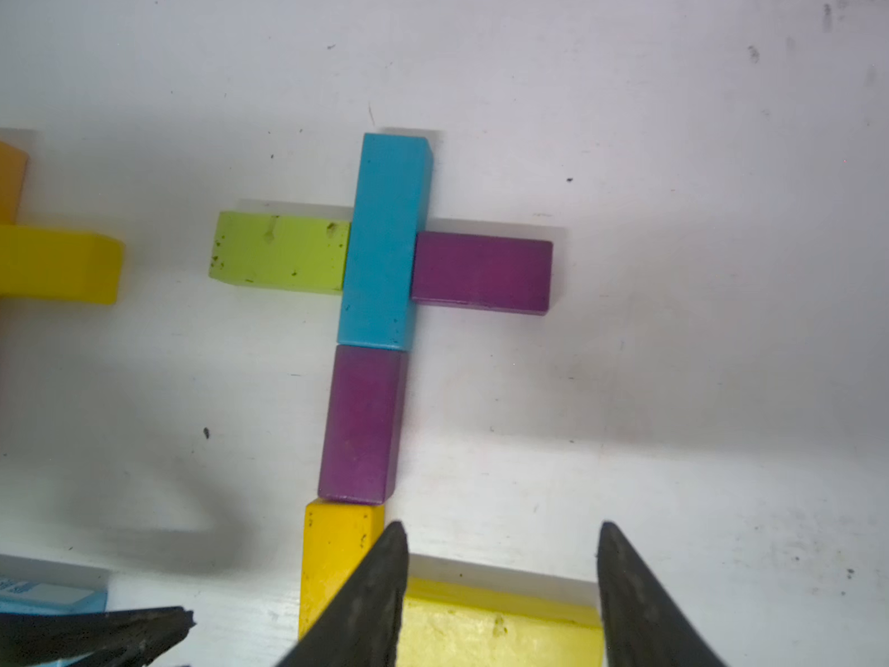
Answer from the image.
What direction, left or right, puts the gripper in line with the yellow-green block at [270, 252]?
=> Left.
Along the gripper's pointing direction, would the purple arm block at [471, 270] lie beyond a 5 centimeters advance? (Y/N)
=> Y.
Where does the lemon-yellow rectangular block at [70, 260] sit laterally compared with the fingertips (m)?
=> 0.190 meters left.
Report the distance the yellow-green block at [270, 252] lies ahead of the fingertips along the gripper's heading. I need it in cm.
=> 9.7 centimeters.
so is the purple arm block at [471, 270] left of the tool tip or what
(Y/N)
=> Y.
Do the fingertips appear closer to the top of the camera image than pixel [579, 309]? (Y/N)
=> N.
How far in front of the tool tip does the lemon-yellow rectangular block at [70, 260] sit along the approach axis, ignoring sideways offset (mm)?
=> 98 millimeters.
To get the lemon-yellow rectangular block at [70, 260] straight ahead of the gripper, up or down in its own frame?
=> Up.
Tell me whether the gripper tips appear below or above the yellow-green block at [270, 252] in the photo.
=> Below.
